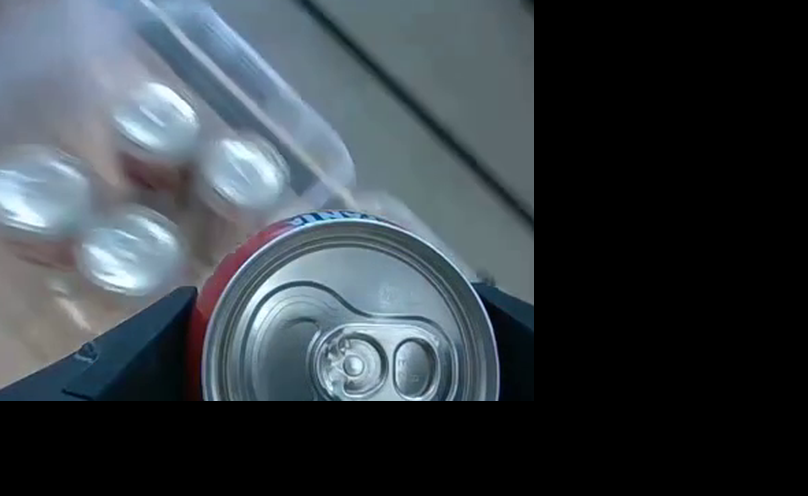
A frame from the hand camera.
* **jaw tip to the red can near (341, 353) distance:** 2.4 cm
